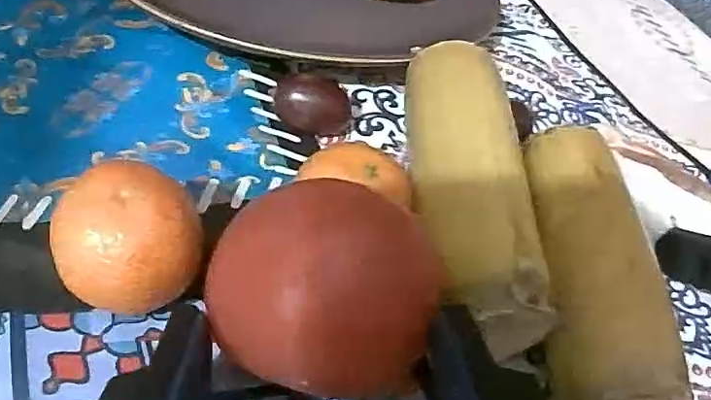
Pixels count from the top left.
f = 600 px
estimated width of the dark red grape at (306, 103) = 2.6 cm
